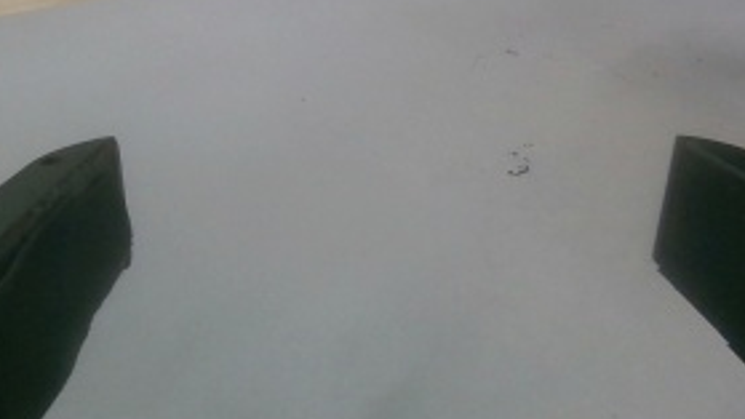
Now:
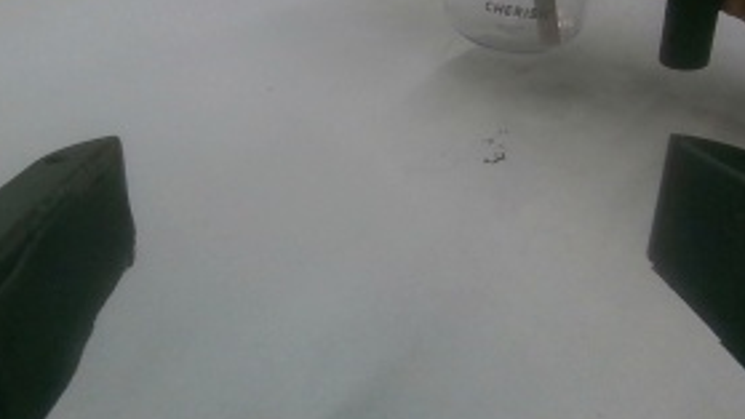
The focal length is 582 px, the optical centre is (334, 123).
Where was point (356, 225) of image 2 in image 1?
[383, 230]
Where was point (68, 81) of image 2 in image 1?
[113, 90]
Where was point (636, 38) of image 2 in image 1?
[665, 56]
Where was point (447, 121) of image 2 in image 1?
[473, 134]
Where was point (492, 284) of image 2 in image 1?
[513, 289]
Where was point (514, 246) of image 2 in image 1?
[535, 255]
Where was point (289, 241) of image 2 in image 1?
[319, 244]
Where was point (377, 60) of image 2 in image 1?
[407, 74]
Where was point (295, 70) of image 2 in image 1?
[326, 83]
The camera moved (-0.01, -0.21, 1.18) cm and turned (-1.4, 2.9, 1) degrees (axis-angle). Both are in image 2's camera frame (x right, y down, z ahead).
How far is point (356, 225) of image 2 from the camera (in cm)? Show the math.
Same point in image 1: (383, 230)
Lens distortion: small
With the camera's turn undone = (383, 230) rotated by (1.4, -2.9, -1) degrees = (355, 214)
Disparity in y = 214 − 225 = -11 px
Pixels from centre = 214 − 123 = 91 px
Depth = (focal length × move down − pixels from centre × move ahead) ÷ disparity = (582 × (-0.21) − 91 × 1.18) ÷ (-11) = (-122.22 − 107.38) ÷ (-11) = -229.6 ÷ (-11) = 20.9 cm
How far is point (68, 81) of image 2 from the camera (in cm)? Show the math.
Same point in image 1: (113, 90)
Lens distortion: small
With the camera's turn undone = (113, 90) rotated by (1.4, -2.9, -1) degrees = (78, 79)
Disparity in x = 78 − 68 = 10 px
Pixels from centre = 78 − 334 = -256 px
Depth = (focal length × move right − pixels from centre × move ahead) ÷ disparity = (582 × (-0.01) − (-256) × 1.18) ÷ 10 = (-5.82 − (-302.08)) ÷ 10 = 296.26 ÷ 10 = 29.6 cm
